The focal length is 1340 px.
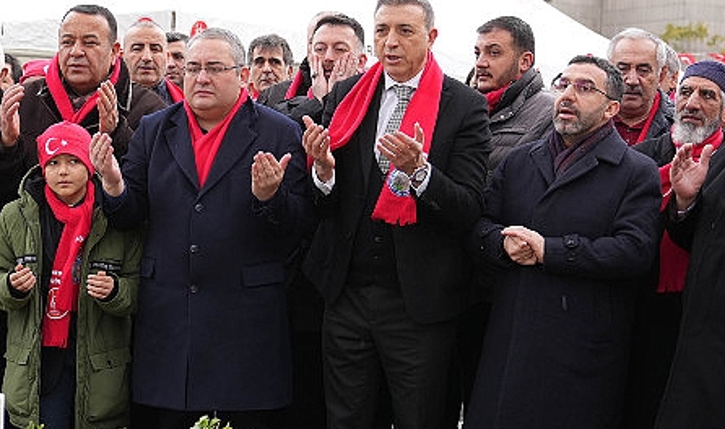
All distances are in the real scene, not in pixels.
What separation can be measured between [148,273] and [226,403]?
60 centimetres

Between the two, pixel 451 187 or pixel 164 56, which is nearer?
pixel 451 187

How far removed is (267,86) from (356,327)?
9.63ft

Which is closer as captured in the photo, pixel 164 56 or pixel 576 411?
pixel 576 411

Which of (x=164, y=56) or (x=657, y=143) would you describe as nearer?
(x=657, y=143)

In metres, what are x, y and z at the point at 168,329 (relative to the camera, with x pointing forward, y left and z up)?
(5.25, 0.76, -0.45)

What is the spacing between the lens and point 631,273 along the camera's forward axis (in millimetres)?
4888

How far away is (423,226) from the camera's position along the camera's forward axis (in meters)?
5.18

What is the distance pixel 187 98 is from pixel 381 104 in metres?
0.78

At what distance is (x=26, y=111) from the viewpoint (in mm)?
5708

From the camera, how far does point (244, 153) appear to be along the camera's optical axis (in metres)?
5.35

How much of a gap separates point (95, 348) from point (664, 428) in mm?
2199

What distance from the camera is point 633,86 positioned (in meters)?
5.98

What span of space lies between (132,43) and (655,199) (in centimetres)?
340

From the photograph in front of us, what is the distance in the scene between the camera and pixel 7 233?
209 inches

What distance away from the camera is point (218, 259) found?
523 centimetres

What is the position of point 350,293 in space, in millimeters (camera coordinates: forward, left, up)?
(5273, 48, -310)

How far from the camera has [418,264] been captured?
16.9 ft

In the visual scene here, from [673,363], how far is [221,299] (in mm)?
1725

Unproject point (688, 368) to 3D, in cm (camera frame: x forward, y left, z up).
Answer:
(475, -114, -54)

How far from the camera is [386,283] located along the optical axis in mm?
5207
